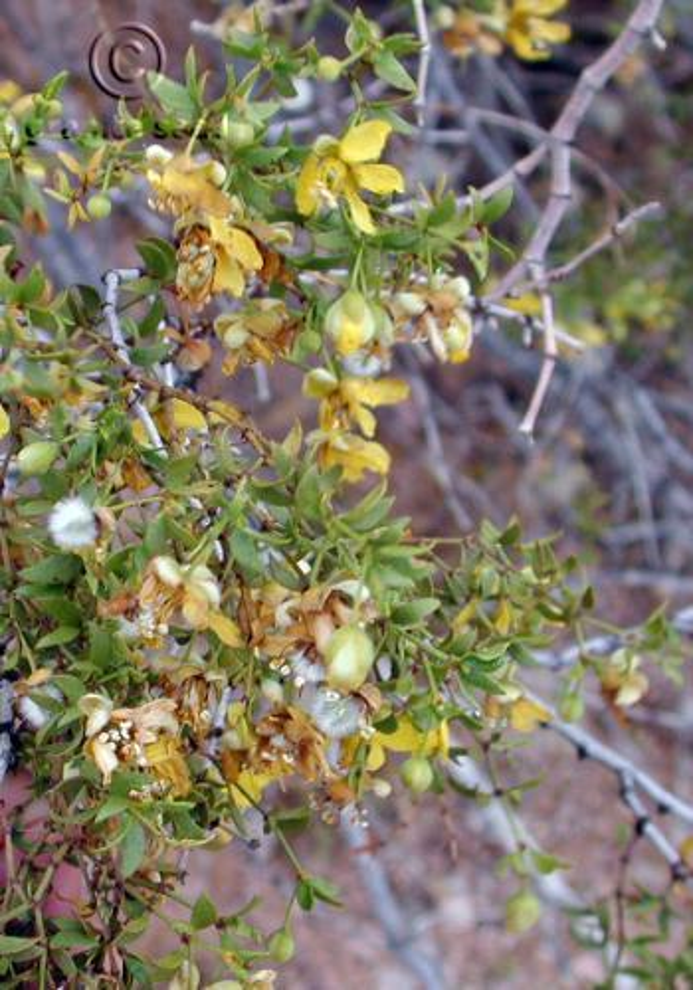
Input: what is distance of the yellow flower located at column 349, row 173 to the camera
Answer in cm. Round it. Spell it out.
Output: twenty-five centimetres
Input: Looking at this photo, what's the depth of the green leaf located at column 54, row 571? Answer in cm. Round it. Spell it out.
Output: twenty-five centimetres
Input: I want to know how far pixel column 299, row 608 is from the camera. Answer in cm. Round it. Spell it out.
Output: twenty-four centimetres
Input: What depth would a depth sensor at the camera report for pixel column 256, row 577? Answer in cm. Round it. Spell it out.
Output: twenty-four centimetres
